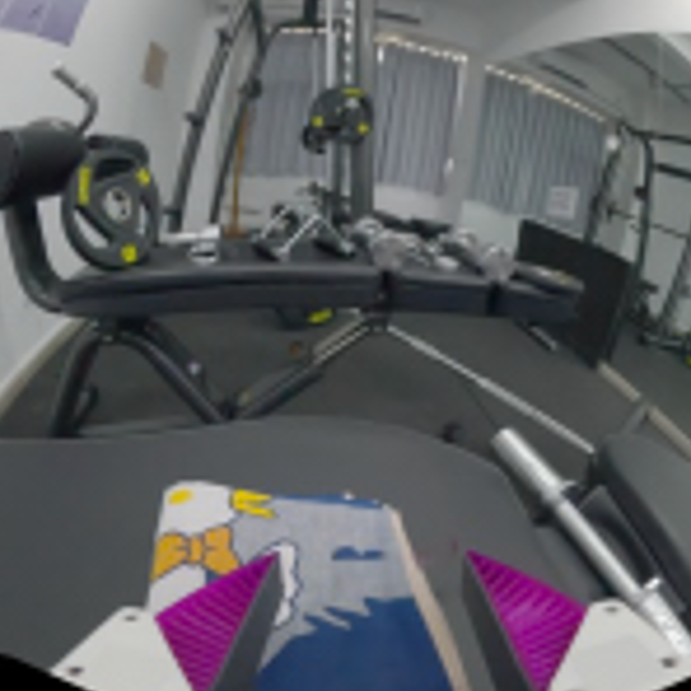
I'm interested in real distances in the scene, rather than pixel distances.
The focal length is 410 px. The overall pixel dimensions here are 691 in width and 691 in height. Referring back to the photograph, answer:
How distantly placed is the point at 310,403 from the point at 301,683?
1.319 metres

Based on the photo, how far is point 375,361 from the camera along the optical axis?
1.823 metres

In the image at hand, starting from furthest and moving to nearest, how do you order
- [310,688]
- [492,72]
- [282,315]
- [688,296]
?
[492,72] → [688,296] → [282,315] → [310,688]

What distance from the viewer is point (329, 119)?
182.1 centimetres

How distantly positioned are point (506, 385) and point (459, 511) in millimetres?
1607

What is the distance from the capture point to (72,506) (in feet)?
0.898

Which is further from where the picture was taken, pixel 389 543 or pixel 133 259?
pixel 133 259

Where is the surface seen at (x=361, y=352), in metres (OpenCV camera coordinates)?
(0.075, 0.030, 1.903)

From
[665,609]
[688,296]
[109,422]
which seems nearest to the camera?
[665,609]

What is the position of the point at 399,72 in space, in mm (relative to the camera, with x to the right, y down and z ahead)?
(541, -3229, 3929)

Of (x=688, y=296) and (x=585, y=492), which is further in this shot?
(x=688, y=296)

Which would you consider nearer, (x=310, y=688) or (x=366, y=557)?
(x=310, y=688)

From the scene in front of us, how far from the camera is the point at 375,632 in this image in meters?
0.179

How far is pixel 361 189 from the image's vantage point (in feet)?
6.881

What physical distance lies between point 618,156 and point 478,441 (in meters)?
4.301

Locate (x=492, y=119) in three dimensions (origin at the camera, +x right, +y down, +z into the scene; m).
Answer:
(1.717, -2.872, 4.238)

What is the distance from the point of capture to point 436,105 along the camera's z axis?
4145mm

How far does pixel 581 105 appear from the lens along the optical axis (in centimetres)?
408.3

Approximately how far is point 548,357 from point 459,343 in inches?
22.69

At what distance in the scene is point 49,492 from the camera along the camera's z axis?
281 mm

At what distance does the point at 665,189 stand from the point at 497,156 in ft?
7.618

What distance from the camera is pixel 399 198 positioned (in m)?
4.628

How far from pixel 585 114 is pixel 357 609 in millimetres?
6201
